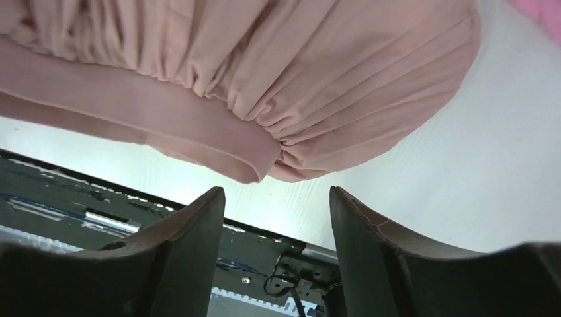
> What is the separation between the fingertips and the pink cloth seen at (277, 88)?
~9.9 centimeters.
